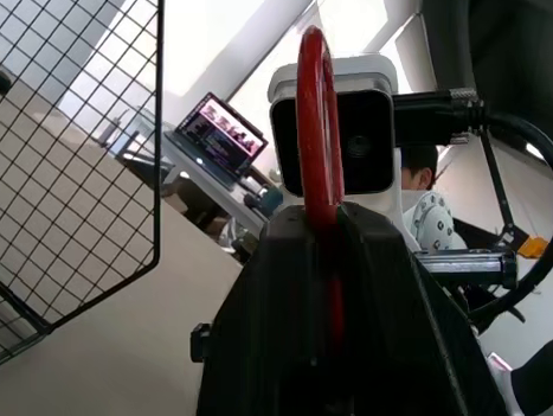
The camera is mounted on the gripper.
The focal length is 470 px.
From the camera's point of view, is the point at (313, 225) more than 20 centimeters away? no
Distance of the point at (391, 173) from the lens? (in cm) roughly 17.7 centimeters
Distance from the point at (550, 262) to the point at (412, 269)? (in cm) roughly 14.2 centimeters
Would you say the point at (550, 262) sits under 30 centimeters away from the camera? yes
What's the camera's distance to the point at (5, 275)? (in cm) roughly 26.6 centimeters
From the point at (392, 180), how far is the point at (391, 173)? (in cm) roughly 0.3 centimeters
